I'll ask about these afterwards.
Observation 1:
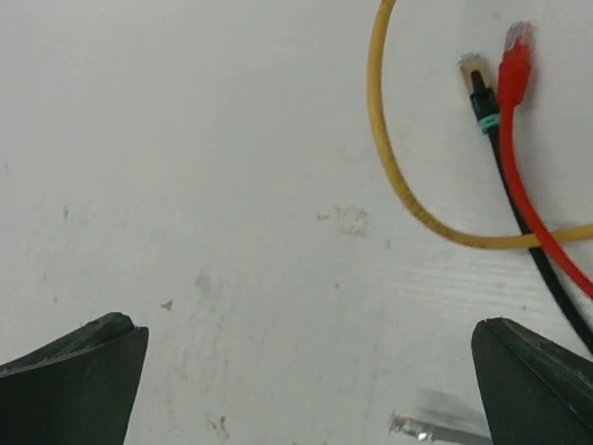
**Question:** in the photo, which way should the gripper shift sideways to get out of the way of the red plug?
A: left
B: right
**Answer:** A

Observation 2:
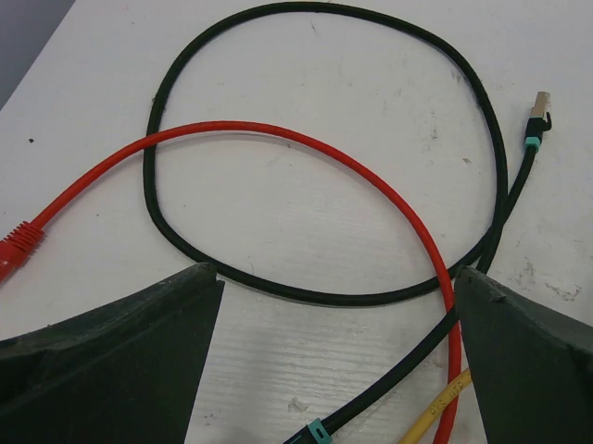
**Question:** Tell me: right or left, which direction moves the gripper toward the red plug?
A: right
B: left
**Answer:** B

